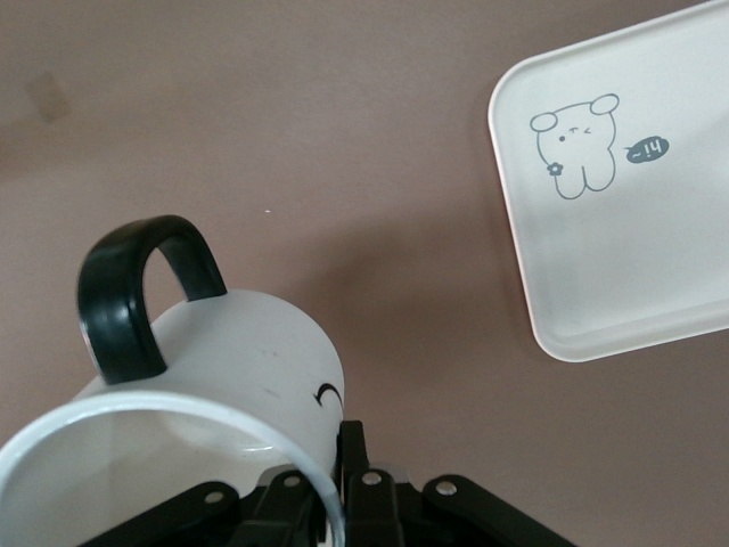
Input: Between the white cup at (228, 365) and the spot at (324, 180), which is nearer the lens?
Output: I'd say the white cup at (228, 365).
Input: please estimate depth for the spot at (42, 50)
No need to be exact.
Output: I'd estimate 0.31m.
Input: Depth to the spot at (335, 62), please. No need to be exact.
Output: Its depth is about 0.30m.
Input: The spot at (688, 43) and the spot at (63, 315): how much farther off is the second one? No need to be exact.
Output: 0.07m behind.
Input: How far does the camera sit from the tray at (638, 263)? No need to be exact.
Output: Close to 0.32m.
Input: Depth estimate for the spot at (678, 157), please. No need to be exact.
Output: The spot at (678, 157) sits about 0.30m away.
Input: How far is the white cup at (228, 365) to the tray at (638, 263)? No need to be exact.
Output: It's about 0.31m.
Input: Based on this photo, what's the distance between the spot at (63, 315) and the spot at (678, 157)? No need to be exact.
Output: It's about 0.48m.
